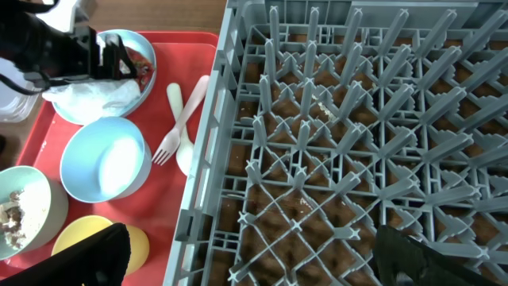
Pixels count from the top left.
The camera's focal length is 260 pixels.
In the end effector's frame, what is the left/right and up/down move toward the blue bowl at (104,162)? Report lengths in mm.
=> 219 mm left, 113 mm down
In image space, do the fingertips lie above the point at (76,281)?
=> yes
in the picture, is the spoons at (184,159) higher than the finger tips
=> yes
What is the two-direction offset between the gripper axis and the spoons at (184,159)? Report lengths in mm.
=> 96 mm left, 101 mm down
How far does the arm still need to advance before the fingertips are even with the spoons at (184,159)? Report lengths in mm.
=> roughly 248 mm
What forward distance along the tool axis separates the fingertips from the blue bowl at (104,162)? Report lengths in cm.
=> roughly 25.9 cm
